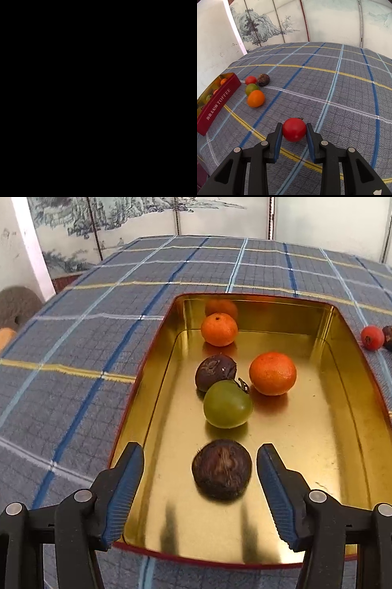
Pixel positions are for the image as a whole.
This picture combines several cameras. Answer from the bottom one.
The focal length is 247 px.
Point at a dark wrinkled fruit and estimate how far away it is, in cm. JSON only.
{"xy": [222, 469], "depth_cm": 14.4}
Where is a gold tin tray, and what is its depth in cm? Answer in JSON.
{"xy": [338, 473], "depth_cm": 15.7}
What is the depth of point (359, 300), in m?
0.336
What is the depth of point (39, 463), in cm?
17.7
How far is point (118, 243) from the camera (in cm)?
116.5
